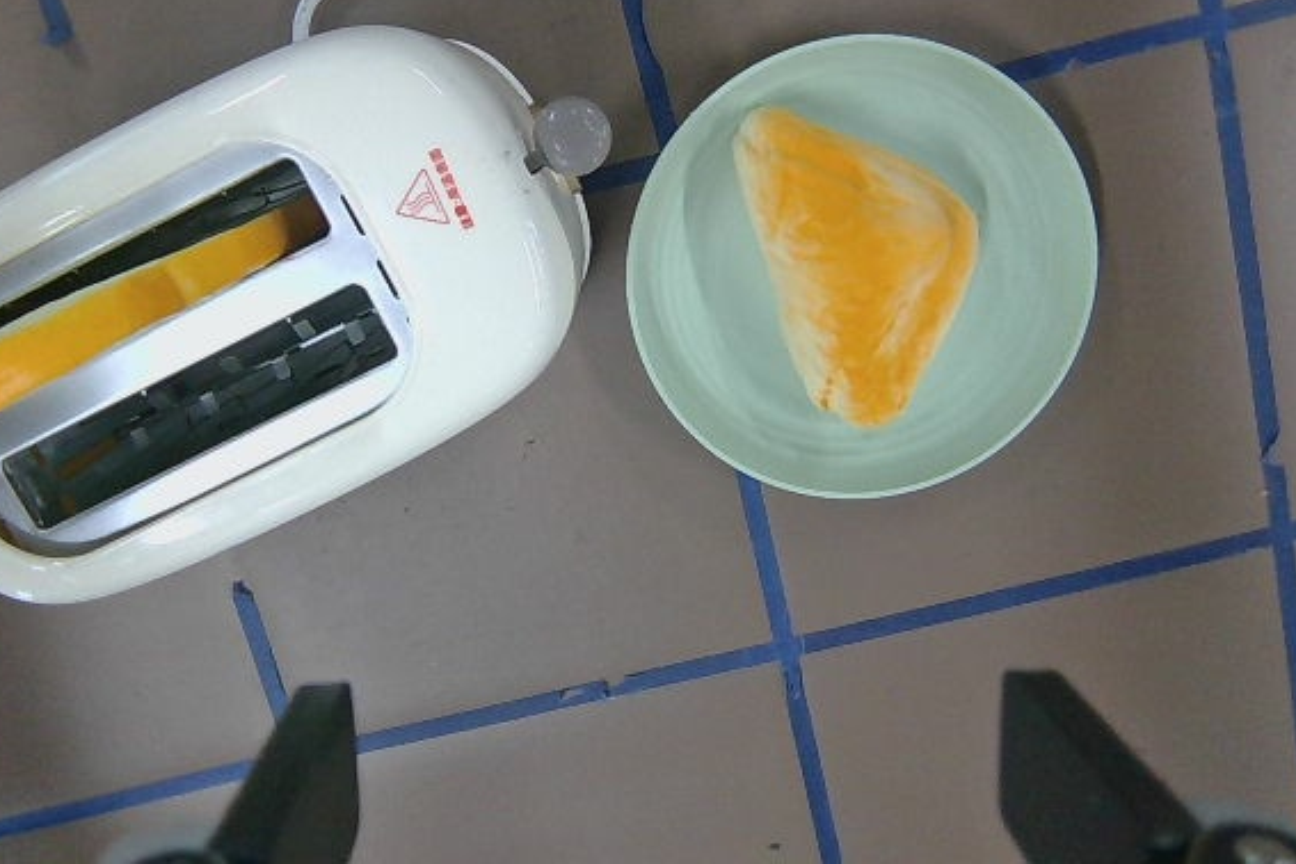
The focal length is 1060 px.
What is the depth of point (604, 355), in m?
0.480
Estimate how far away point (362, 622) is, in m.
0.506
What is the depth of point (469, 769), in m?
0.520
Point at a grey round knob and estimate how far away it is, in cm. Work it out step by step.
Pixel: (570, 131)
Edge pixels: (572, 97), (572, 174)
Size in pixels = 174 - 97 = 77 px
Actual size ≈ 2.4 cm
Distance from the camera = focal length * actual size / size in pixels = 1060 * 2.4 / 77 = 33.0 cm
